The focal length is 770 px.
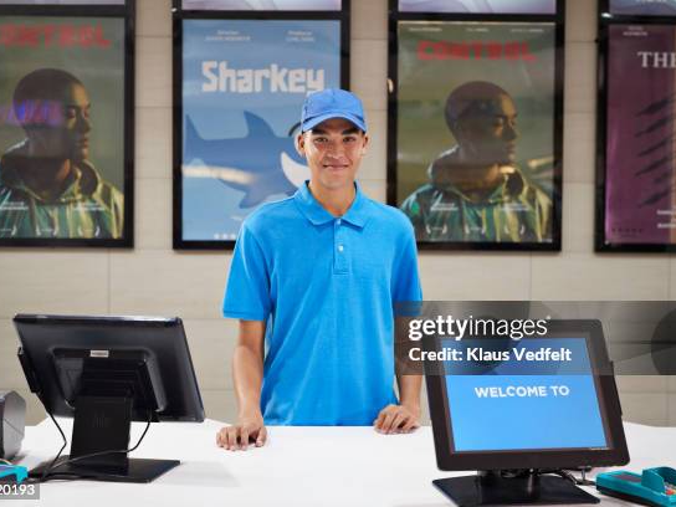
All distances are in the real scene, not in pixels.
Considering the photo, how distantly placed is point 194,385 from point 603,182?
2.44 meters

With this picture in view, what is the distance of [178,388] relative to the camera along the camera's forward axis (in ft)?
5.83

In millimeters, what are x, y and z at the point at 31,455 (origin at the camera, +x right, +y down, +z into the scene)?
(-723, 477, 1805)

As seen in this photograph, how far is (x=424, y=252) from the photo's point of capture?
3.56 meters

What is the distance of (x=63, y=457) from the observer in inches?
69.6

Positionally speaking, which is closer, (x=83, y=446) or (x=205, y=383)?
(x=83, y=446)

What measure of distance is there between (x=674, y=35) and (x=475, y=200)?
1.18 meters

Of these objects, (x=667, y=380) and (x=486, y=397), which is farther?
(x=667, y=380)

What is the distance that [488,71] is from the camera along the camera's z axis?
3516 millimetres

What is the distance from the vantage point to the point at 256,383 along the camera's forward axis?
2.23 meters

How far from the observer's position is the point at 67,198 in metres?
3.46

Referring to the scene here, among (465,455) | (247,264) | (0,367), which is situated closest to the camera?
(465,455)

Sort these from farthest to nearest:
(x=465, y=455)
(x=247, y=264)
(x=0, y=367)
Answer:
(x=0, y=367), (x=247, y=264), (x=465, y=455)

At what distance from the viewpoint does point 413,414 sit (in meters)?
2.16

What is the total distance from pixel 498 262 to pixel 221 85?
1.51 meters

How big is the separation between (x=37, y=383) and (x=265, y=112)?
1.97 meters

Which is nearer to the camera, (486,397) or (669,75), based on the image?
(486,397)

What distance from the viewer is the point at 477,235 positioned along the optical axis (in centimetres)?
354

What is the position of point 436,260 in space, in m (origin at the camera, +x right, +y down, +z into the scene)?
(0.46, 0.03, 3.56)

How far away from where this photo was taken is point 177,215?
11.4ft

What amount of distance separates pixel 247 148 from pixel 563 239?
1517mm

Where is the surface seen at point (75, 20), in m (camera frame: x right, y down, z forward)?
(-1.18, -1.05, 3.44)

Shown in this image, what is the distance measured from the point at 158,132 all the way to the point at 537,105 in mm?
1732
